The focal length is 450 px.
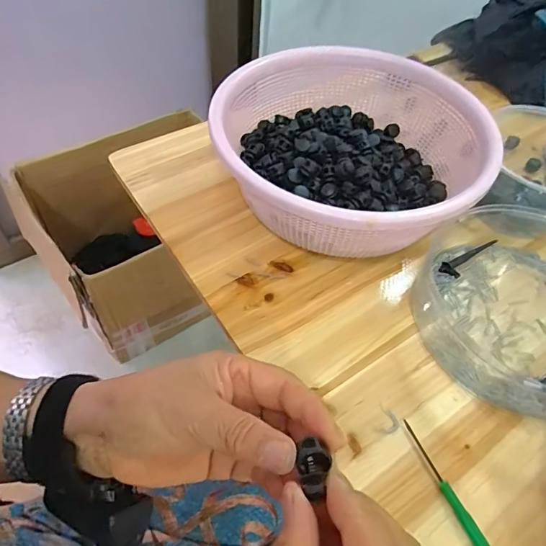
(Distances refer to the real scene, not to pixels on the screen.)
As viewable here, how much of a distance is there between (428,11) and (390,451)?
4.866 feet

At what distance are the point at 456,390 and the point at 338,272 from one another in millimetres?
154

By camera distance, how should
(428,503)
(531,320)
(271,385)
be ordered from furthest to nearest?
1. (531,320)
2. (428,503)
3. (271,385)

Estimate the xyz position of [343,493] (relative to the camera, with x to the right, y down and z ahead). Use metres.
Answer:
(0.029, 0.092, 0.186)

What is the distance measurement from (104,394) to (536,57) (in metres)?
0.721

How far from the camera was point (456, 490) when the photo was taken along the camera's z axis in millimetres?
332

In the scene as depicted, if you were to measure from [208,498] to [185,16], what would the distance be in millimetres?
1176

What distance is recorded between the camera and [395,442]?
1.152 feet

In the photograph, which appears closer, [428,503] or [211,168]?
[428,503]

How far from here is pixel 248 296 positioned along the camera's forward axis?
0.429 metres

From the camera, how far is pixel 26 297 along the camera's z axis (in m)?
1.320

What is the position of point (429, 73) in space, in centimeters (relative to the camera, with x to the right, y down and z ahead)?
(16.5, -20.9, 47.0)

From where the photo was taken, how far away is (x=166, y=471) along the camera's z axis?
242 millimetres

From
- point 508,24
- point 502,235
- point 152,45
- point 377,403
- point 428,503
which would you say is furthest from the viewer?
point 152,45

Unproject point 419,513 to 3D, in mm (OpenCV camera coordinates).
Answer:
(105, 172, 320)

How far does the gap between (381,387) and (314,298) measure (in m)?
0.104

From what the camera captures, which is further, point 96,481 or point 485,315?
point 485,315

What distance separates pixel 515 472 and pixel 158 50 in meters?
1.314

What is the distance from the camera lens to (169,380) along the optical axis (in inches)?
8.92

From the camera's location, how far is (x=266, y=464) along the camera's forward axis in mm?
208

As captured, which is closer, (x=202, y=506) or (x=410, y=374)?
(x=410, y=374)

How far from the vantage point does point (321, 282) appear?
443 mm

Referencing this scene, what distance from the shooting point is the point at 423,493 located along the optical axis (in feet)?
1.079
